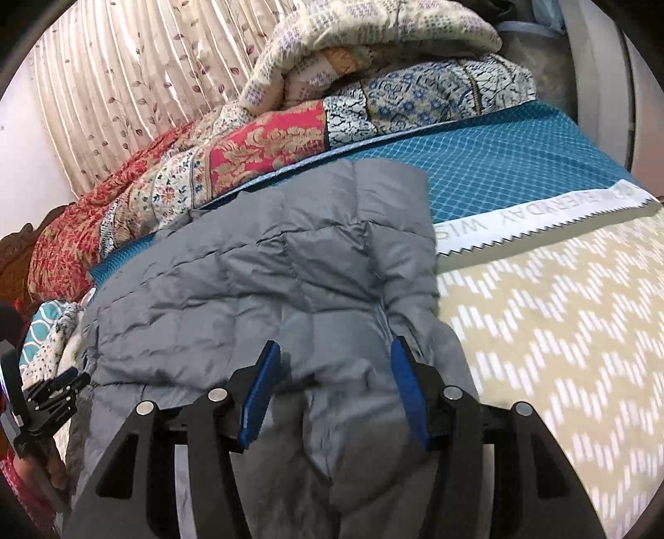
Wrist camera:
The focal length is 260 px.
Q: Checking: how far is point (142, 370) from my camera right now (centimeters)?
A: 14.5 centimetres
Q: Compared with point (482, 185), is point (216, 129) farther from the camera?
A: yes
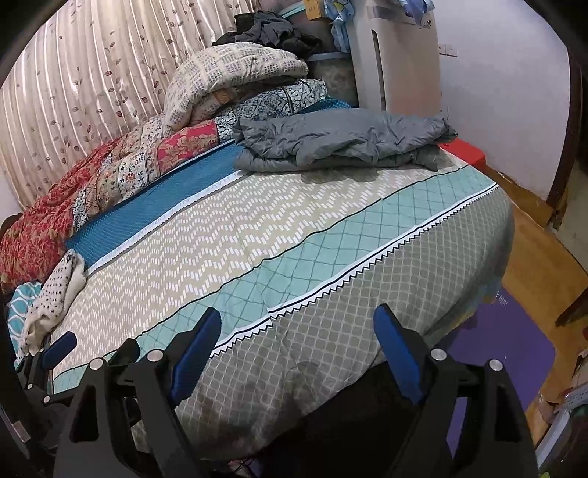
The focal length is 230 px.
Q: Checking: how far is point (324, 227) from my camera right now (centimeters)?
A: 33.3 centimetres
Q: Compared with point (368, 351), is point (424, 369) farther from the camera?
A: no
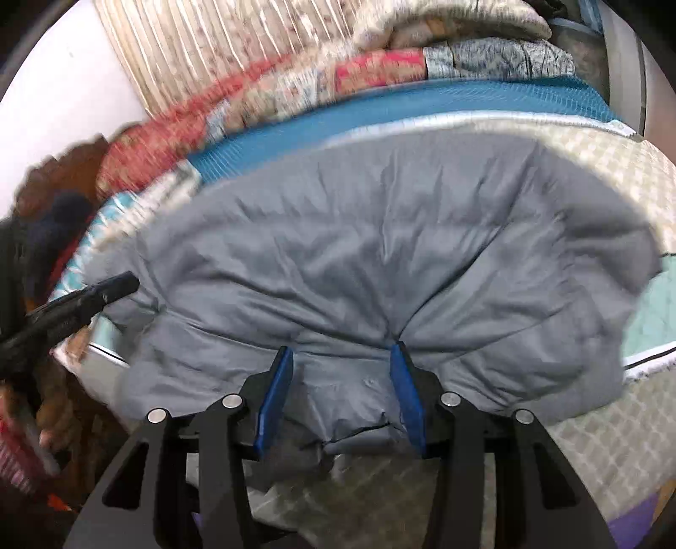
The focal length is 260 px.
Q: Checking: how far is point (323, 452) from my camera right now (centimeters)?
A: 10.8 centimetres
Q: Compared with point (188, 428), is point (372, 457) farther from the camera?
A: yes
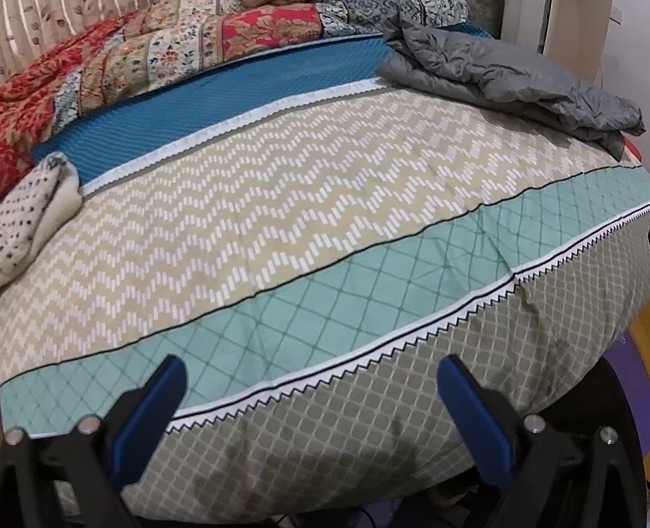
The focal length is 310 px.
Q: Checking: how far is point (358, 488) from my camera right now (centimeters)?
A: 18.1 centimetres
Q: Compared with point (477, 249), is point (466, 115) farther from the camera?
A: yes
